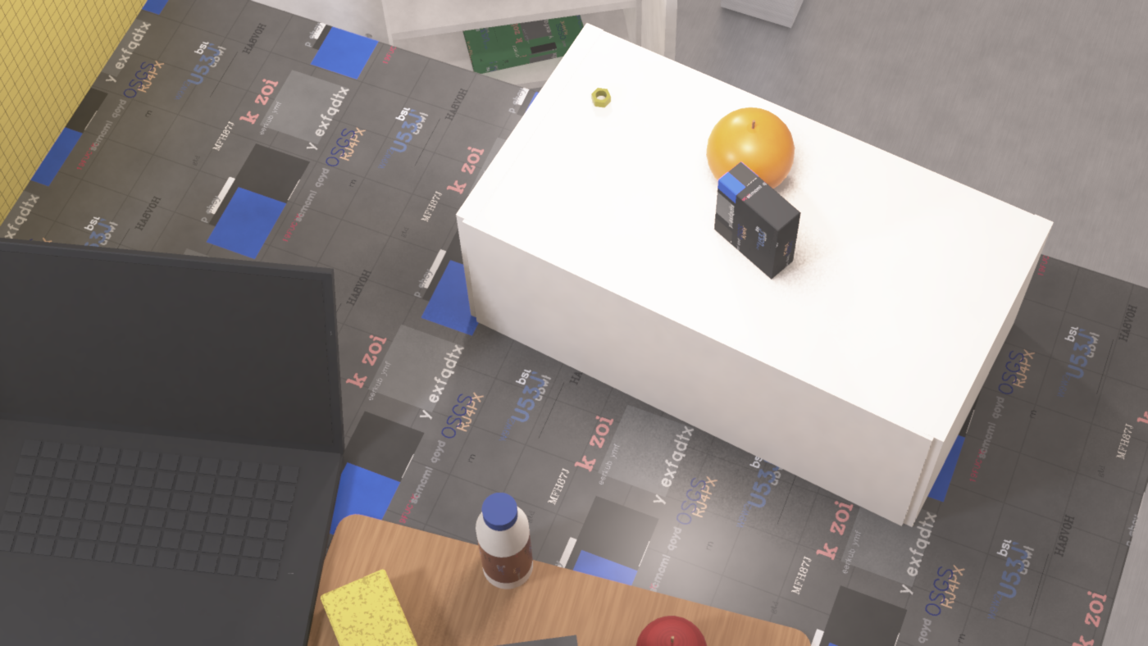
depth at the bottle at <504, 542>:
1.6 metres
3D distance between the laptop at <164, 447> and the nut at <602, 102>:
0.5 metres
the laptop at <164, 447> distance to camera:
1.7 metres
